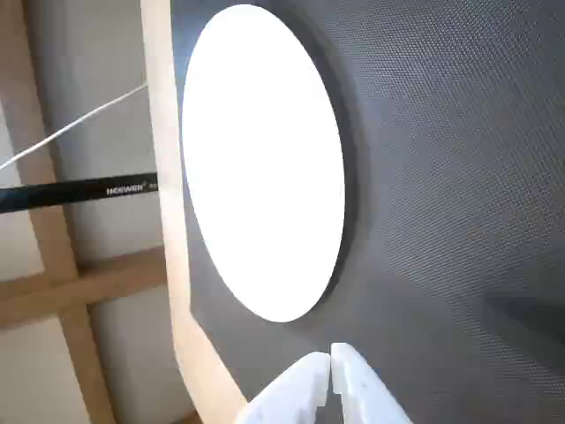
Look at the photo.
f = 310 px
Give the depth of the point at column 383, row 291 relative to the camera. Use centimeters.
about 14.0 centimeters
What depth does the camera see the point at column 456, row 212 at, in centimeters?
about 10.9 centimeters
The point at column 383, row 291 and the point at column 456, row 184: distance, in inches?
about 2.2 inches
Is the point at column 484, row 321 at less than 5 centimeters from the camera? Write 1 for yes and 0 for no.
0
